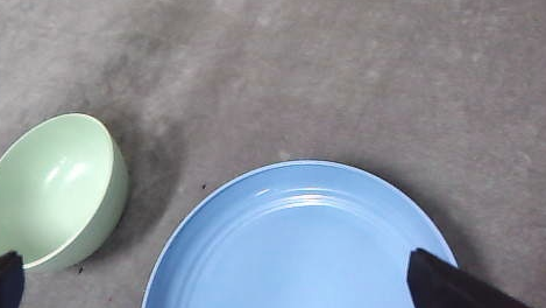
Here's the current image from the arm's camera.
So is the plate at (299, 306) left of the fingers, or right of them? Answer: right
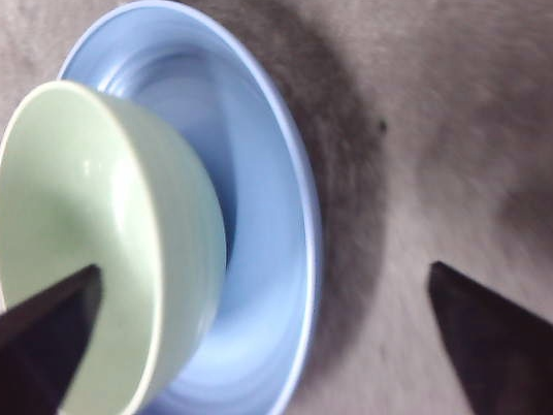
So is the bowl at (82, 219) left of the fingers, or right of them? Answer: left
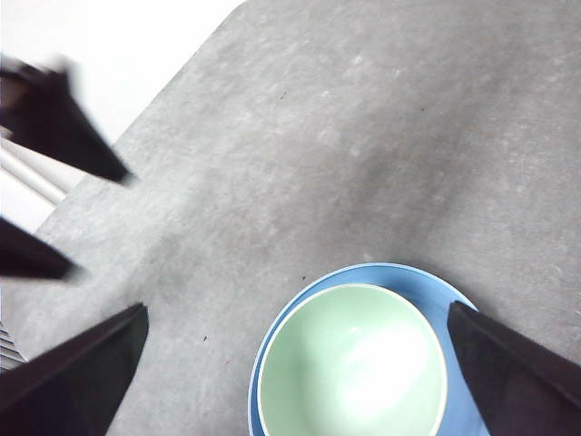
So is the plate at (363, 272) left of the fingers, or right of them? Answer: right
